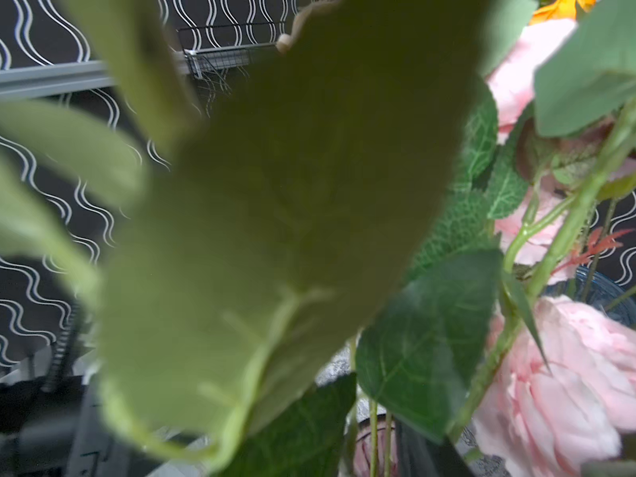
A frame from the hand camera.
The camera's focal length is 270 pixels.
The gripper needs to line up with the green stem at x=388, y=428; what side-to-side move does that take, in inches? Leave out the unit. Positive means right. 0.4
